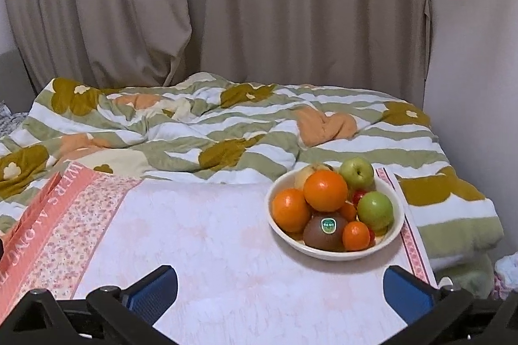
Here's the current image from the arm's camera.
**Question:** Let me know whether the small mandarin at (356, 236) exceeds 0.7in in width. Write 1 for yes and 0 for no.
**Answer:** 1

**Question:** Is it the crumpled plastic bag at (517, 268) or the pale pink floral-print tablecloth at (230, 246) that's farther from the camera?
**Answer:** crumpled plastic bag

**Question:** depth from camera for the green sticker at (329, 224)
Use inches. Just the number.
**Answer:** 16.0

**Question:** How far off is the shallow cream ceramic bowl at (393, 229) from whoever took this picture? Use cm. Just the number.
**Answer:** 42.4

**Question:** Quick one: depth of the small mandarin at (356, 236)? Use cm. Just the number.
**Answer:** 38.7

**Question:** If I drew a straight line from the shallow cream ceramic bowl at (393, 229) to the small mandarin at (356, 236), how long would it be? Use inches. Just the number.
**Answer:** 2.9

